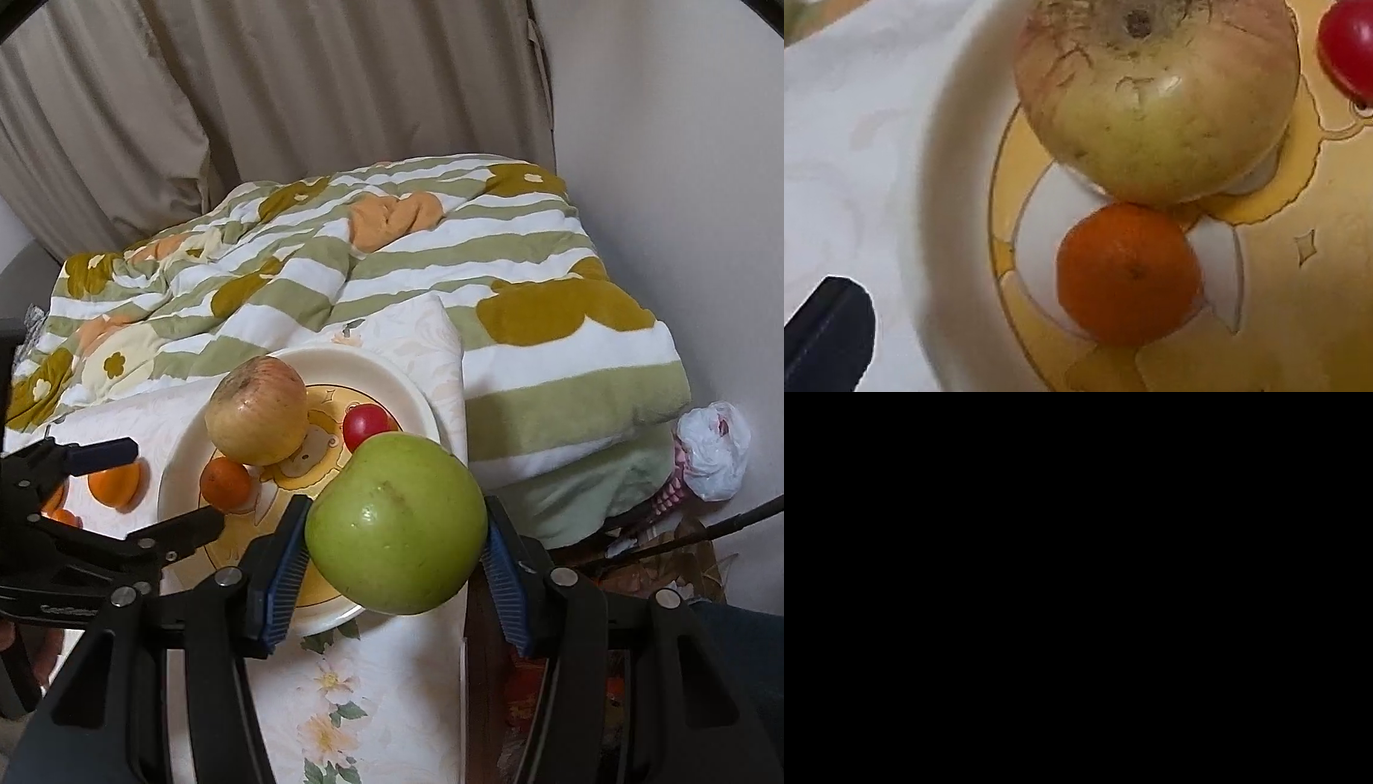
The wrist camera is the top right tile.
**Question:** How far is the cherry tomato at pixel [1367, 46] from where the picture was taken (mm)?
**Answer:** 187mm

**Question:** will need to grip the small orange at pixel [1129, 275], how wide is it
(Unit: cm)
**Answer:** 3.5cm

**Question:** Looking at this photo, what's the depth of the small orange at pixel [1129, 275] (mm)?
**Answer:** 144mm

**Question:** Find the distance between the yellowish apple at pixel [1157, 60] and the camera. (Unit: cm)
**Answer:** 13.6cm

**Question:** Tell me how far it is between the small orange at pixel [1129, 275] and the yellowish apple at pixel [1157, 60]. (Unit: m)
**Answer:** 0.050m

